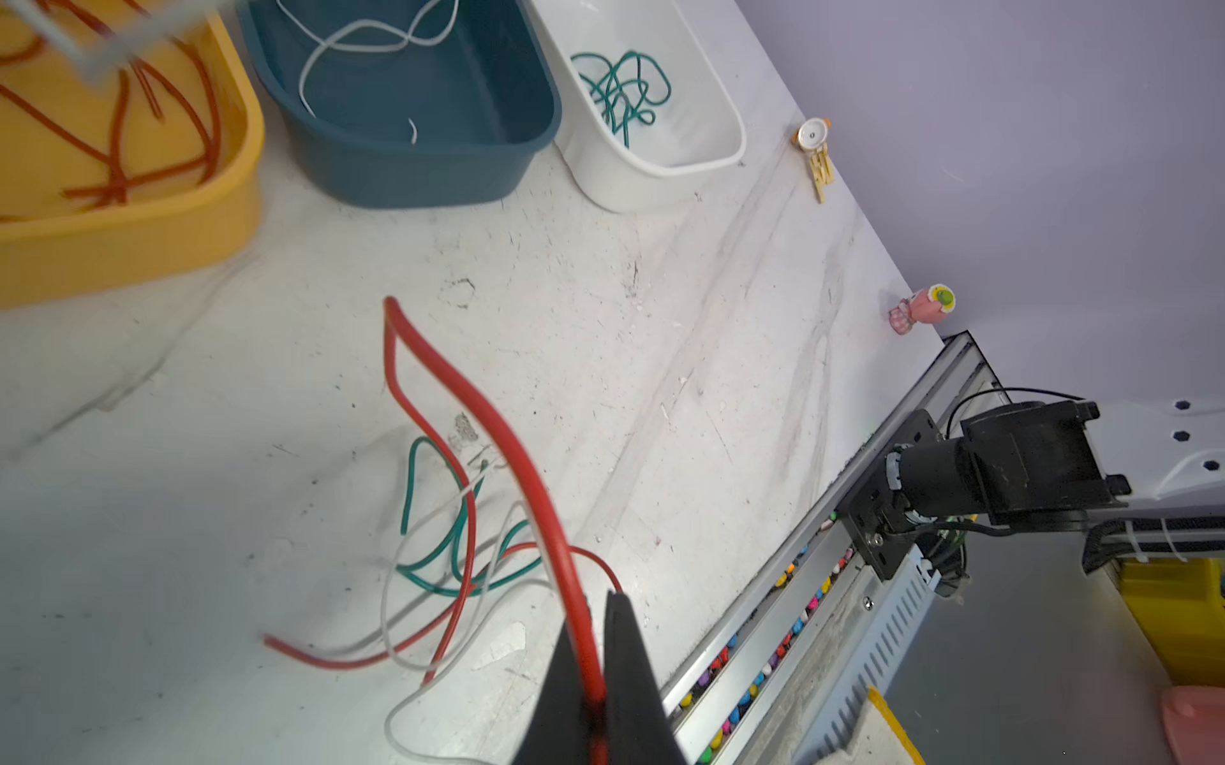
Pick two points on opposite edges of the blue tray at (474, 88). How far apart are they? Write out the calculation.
Physical size ~ 15.5 cm
Opposite edges: (277, 104), (559, 104)
Apparent size = 559 - 277 = 282 px
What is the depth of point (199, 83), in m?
0.245
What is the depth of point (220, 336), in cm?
21.7
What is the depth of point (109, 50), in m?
0.230
